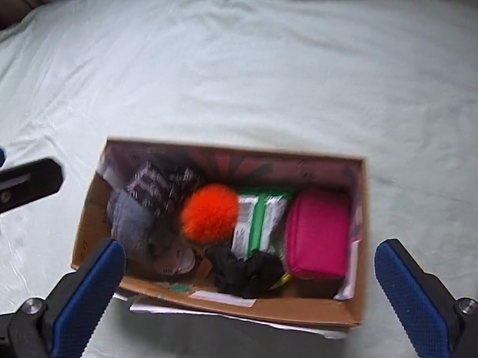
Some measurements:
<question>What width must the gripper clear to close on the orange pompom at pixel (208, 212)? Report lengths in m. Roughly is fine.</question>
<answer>Around 0.06 m across.</answer>
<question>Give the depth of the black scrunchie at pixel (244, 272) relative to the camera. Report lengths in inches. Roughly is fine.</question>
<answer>11 in, roughly.</answer>
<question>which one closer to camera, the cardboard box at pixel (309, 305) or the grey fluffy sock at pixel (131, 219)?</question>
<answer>The cardboard box, by the look of it.</answer>
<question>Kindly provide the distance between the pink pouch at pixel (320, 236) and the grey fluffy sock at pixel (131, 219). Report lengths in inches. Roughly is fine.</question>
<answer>8 in or so.</answer>
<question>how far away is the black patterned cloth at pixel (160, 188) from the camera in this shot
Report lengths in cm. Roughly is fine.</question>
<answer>I'd say 31 cm.</answer>
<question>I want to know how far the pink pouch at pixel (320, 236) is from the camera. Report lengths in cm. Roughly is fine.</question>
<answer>31 cm.</answer>
